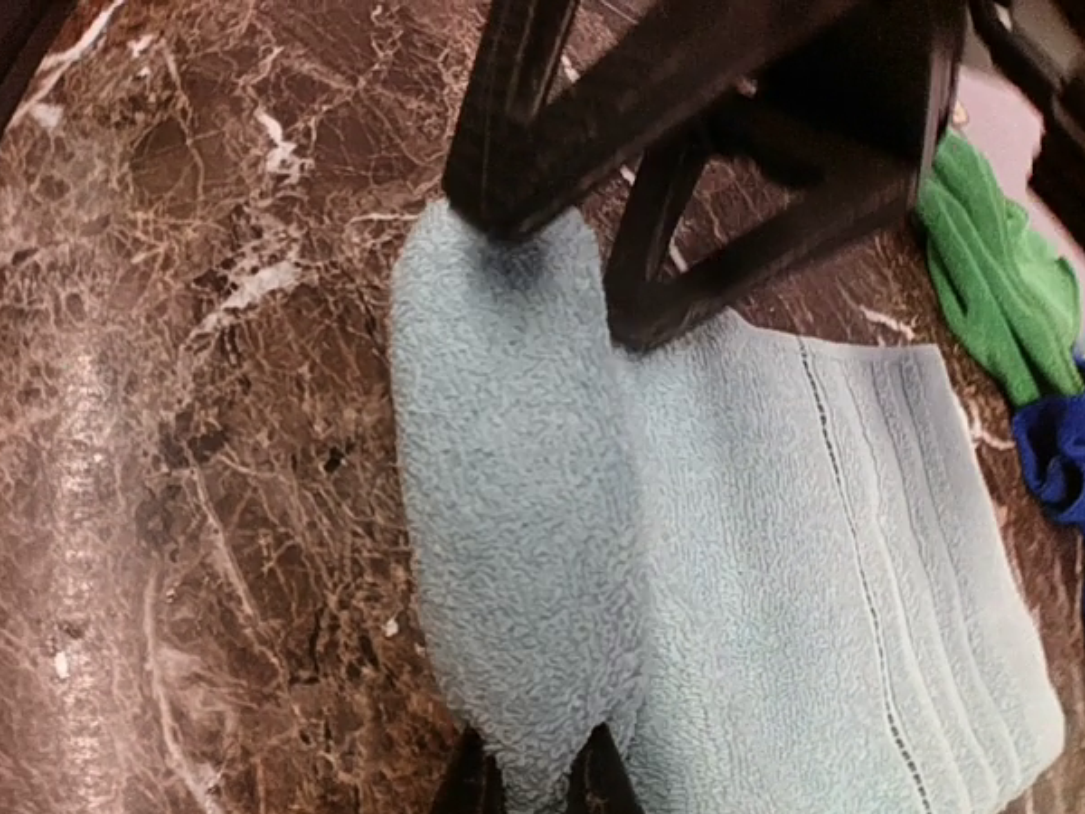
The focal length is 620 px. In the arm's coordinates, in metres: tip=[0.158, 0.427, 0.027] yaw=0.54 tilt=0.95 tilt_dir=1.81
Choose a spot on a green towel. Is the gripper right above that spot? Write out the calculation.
Green towel: at (1008, 290)
Going straight down, the gripper lands at: (533, 749)
Gap right in the image ≈ 0.244 m
Gap up in the image ≈ 0.172 m
Image right, in the arm's axes = (cos(yaw), sin(yaw)) = (cos(0.54), sin(0.54)) = (0.858, 0.514)
Image up, in the arm's axes = (-sin(yaw), cos(yaw)) = (-0.514, 0.858)
Move = gap right × image right + gap up × image up = 0.244 × (0.858, 0.514) + 0.172 × (-0.514, 0.858) = (0.121, 0.273) m
Goal = tip + move = (0.158, 0.427) + (0.121, 0.273) = (0.279, 0.700) m
Length of the move = √(0.121² + 0.273²) = 0.299 m
Lined up (within 0.02 m)? 0.299 ≥ 0.02, so no
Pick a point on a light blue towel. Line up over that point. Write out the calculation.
Light blue towel: at (718, 543)
Going straight down, the gripper lands at: (533, 749)
Gap right in the image ≈ 0.050 m
Gap up in the image ≈ 0.044 m
Image right, in the arm's axes = (cos(yaw), sin(yaw)) = (cos(0.54), sin(0.54)) = (0.858, 0.514)
Image up, in the arm's axes = (-sin(yaw), cos(yaw)) = (-0.514, 0.858)
Move = gap right × image right + gap up × image up = 0.050 × (0.858, 0.514) + 0.044 × (-0.514, 0.858) = (0.020, 0.063) m
Goal = tip + move = (0.158, 0.427) + (0.020, 0.063) = (0.178, 0.490) m
Length of the move = √(0.020² + 0.063²) = 0.066 m
Lined up already (within 0.02 m)? 0.066 ≥ 0.02, so no
